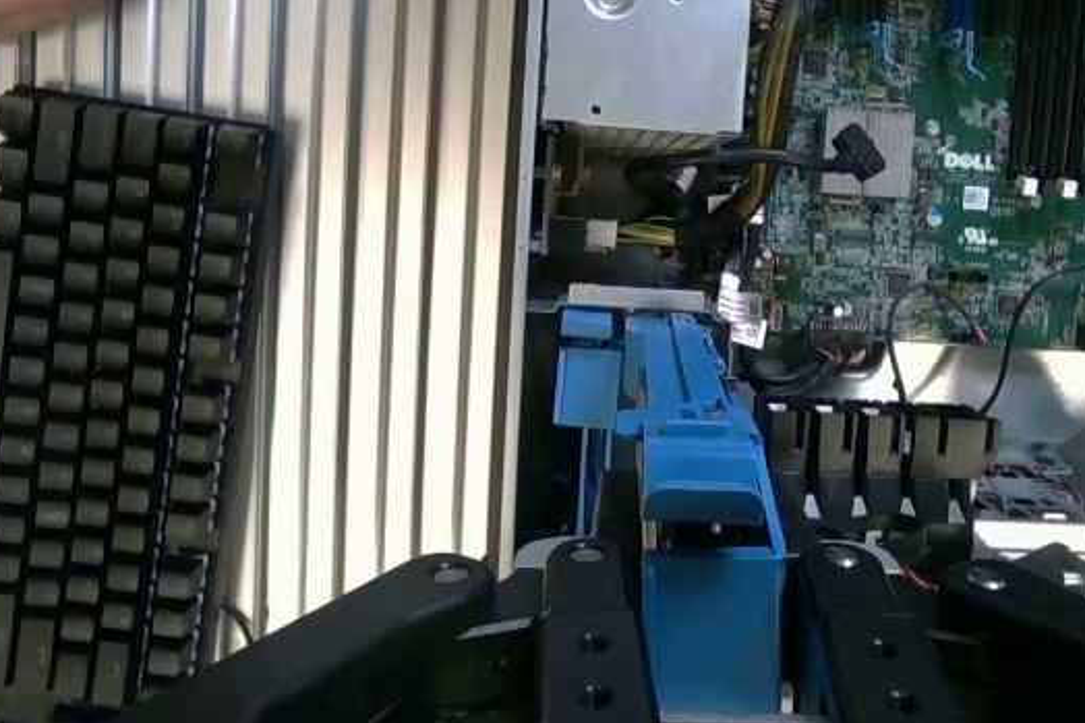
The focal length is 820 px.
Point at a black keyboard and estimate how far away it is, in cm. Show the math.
Pixel: (121, 262)
Endpoints: (65, 699), (139, 107)
Span in the image = √((139 - 65)² + (699 - 107)²) = 597 px
Physical span ≈ 28.9 cm
Distance = focal length · physical span / span in the image = 820 · 28.9 / 597 = 39.7 cm
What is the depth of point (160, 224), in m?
0.376
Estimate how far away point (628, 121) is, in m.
0.253
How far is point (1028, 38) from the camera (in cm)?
40.5
